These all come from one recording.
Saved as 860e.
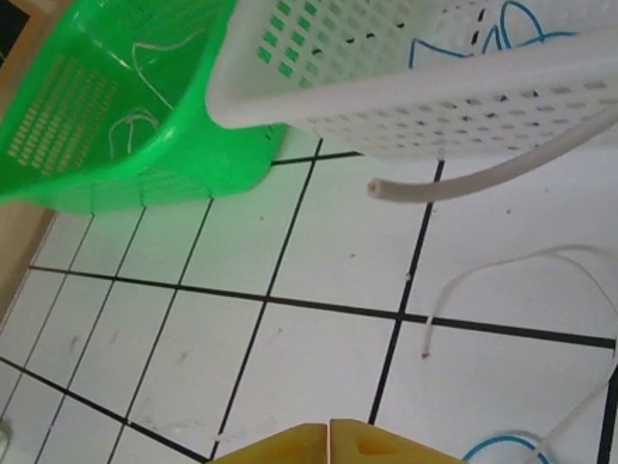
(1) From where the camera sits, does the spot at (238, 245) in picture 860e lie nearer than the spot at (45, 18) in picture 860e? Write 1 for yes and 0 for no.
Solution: 1
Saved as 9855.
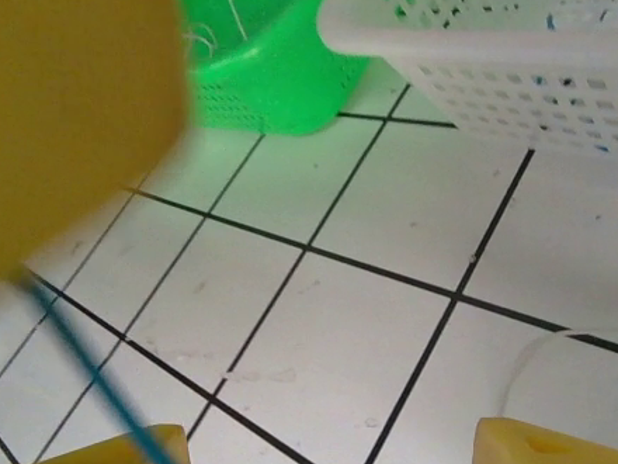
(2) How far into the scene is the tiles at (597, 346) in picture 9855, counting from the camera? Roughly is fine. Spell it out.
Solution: twenty-two centimetres
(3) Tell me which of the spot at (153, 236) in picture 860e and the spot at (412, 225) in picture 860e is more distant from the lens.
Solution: the spot at (153, 236) in picture 860e
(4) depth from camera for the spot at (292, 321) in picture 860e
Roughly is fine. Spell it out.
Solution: thirty-two centimetres
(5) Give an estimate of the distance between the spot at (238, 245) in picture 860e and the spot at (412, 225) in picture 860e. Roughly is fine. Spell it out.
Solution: fourteen centimetres
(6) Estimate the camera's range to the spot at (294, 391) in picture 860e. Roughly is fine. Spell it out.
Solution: thirty centimetres
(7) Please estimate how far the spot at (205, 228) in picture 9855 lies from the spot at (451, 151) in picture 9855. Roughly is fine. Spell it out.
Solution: seventeen centimetres
